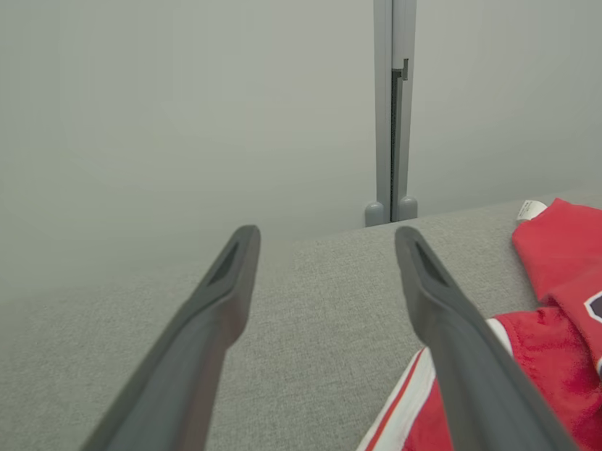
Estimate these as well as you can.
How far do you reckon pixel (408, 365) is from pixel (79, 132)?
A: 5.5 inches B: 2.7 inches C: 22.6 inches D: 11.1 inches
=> C: 22.6 inches
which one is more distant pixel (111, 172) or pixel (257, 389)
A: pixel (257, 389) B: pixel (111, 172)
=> B: pixel (111, 172)
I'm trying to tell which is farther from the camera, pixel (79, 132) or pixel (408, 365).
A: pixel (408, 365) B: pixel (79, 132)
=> B: pixel (79, 132)
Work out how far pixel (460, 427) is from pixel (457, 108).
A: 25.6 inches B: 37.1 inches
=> A: 25.6 inches
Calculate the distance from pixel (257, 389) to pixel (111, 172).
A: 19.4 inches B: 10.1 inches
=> A: 19.4 inches
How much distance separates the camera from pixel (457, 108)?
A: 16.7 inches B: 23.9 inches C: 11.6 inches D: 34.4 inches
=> B: 23.9 inches
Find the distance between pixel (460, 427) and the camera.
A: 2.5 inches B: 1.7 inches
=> A: 2.5 inches
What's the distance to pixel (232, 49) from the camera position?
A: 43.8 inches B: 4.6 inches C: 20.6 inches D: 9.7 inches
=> C: 20.6 inches
